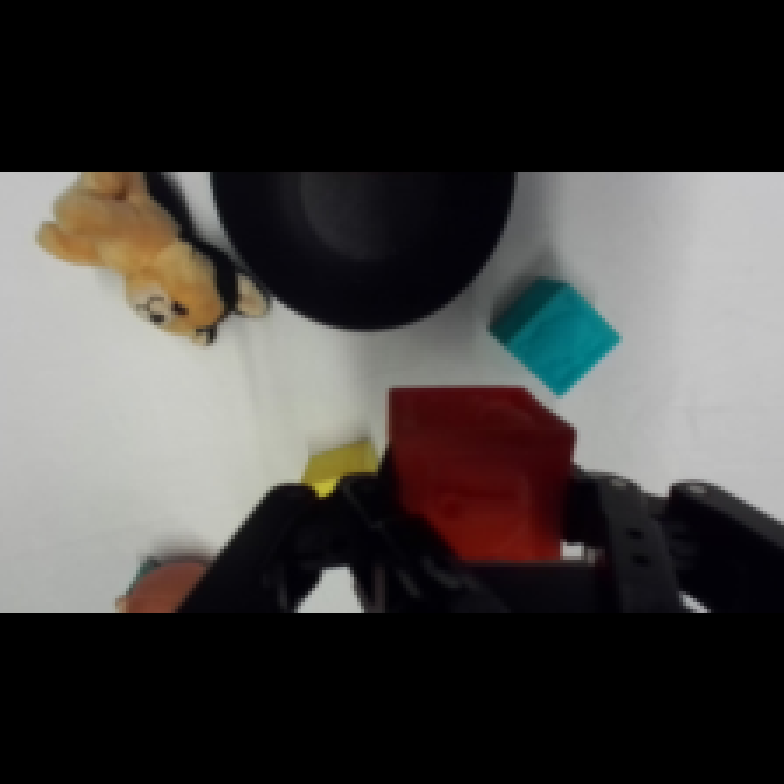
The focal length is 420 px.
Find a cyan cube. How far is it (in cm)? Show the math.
Location: (554, 334)
Edges: (523, 360), (582, 301)
Span in the image = √((582 − 523)² + (360 − 301)²) = 83 px
True span ≈ 5.3 cm
Distance = focal length × true span / span in the image = 420 × 5.3 / 83 = 26.8 cm
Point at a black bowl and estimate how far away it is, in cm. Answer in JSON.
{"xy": [365, 243], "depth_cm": 31.1}
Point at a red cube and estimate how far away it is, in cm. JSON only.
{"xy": [477, 474], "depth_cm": 12.4}
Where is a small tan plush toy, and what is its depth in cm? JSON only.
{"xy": [148, 264], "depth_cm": 26.9}
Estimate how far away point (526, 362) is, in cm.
28.7
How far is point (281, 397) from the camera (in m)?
0.35
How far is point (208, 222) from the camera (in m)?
0.31
